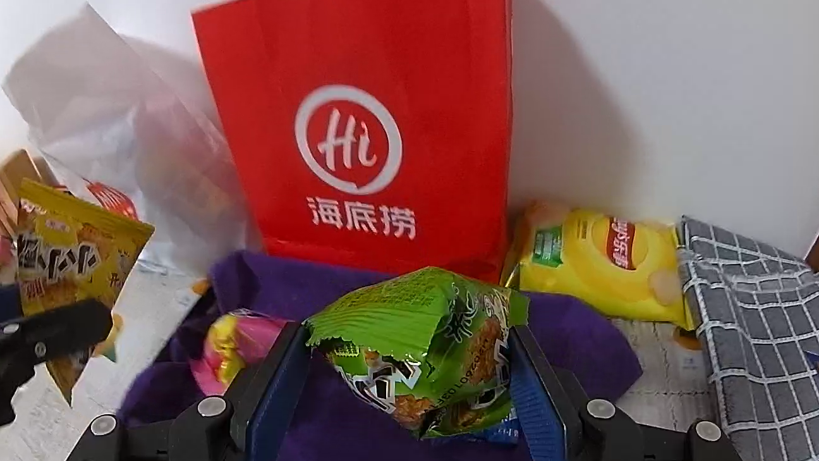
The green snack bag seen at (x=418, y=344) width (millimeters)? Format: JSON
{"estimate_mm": 58}
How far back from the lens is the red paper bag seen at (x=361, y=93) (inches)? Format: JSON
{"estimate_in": 9.6}
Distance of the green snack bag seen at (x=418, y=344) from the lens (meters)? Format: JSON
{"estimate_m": 0.090}
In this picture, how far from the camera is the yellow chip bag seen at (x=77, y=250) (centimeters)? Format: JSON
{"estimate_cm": 12.2}
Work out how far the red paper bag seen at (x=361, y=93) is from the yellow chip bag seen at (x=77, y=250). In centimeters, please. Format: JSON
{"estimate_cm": 19.1}
